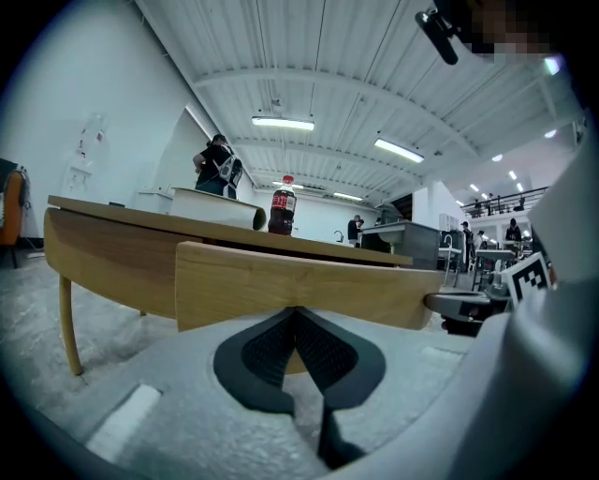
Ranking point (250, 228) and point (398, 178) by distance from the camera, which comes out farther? Point (398, 178).
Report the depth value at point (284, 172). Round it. 4.9 m.
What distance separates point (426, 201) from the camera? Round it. 3.5 m.
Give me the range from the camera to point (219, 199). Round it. 0.2 m.
